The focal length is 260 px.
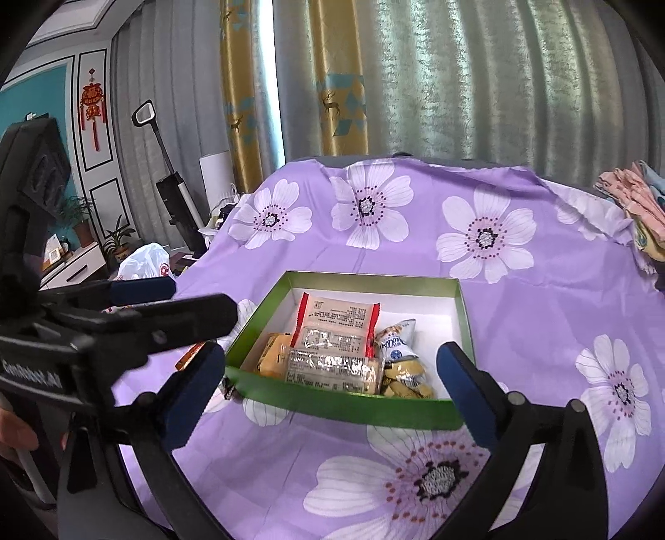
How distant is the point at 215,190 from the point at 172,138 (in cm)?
68.6

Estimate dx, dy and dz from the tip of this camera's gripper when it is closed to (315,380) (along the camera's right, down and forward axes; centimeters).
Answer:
(-2.0, 7.6, 11.8)

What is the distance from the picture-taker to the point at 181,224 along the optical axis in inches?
50.17

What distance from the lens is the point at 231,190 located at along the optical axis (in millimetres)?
1175

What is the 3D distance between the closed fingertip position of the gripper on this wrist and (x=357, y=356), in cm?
14.6

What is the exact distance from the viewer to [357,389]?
0.772ft

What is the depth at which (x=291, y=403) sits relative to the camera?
0.837 ft

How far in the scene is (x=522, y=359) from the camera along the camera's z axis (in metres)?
0.271

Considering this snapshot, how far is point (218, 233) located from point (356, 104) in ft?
2.482

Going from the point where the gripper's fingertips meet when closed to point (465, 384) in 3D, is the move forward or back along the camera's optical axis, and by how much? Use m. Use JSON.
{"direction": "back", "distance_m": 0.048}

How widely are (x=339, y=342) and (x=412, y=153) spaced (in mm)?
907

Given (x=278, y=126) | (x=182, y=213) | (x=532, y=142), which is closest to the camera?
(x=532, y=142)

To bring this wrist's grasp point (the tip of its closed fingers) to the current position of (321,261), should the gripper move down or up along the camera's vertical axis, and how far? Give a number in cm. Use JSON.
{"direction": "up", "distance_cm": 5.9}

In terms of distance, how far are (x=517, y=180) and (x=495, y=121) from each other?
1.765 feet

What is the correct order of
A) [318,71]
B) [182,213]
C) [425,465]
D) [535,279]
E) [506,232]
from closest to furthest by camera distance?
[425,465] → [535,279] → [506,232] → [318,71] → [182,213]

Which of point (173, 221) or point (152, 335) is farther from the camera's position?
point (173, 221)

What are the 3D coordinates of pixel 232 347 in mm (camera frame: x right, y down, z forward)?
(-120, 90, 275)

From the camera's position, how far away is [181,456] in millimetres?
198

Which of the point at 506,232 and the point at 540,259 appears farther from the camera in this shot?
the point at 506,232

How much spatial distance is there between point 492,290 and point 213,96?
5.066 ft

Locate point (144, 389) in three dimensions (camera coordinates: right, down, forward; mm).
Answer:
(-287, 179, 277)

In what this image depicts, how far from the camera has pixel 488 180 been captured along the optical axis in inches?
18.00

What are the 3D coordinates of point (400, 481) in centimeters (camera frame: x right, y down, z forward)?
(6.4, 20.4, 17.9)

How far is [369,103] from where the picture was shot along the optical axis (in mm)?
890

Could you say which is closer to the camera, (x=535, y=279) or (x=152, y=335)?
(x=152, y=335)

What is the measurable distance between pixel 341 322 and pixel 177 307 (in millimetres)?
219

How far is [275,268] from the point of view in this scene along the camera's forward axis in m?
0.544
